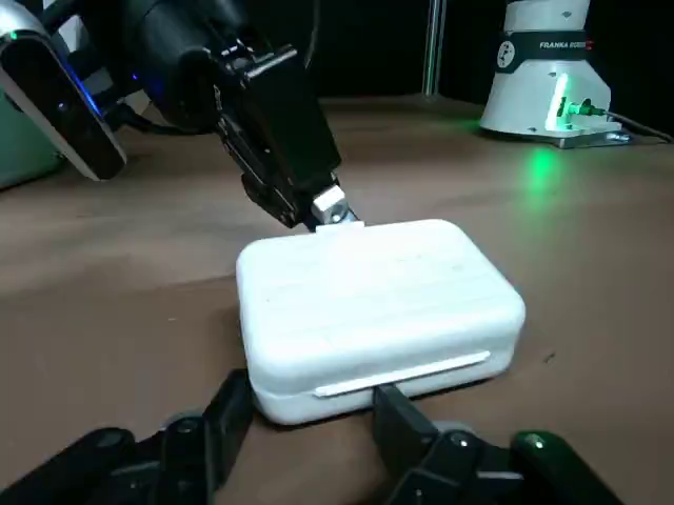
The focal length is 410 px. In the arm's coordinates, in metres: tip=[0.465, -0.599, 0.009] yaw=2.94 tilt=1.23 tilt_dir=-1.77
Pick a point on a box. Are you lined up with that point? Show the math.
Box: pixel (369, 300)
Where the gripper would land if lowered vertically: (317, 390)
Offset right in the picture ≈ 0.020 m
Offset up in the picture ≈ 0.011 m
Picture right, in the arm's axes = (cos(yaw), sin(yaw)) = (cos(2.94), sin(2.94)) = (-0.980, 0.200)
Picture up, in the arm's axes = (-sin(yaw), cos(yaw)) = (-0.200, -0.980)
Move = offset right × picture right + offset up × picture up = 0.020 × (-0.980, 0.200) + 0.011 × (-0.200, -0.980) = (-0.022, -0.007) m
Goal = tip + move = (0.465, -0.599) + (-0.022, -0.007) = (0.443, -0.606) m
Length of the move = √((-0.022)² + (-0.007)²) = 0.023 m
Lined up (within 0.02 m)? 0.023 ≥ 0.02, so no
